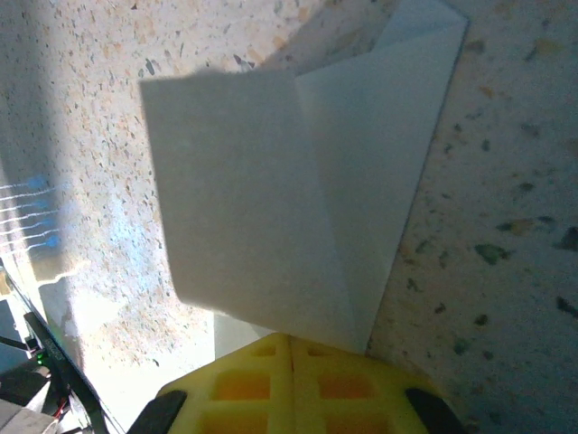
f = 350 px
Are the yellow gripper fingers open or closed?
Closed, or nearly so

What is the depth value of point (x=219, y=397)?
In this image, the depth of point (x=219, y=397) is roughly 6.7 cm.

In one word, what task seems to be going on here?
Folding

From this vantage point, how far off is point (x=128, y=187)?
The camera is separated from point (x=128, y=187) by 13.4 cm.

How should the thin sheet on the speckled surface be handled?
Pinch it gently by an edge so it doesn't tear or crumple.

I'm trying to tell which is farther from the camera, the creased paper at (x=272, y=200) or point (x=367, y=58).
When the creased paper at (x=272, y=200) and point (x=367, y=58) are compared by camera distance, the farther is the creased paper at (x=272, y=200).

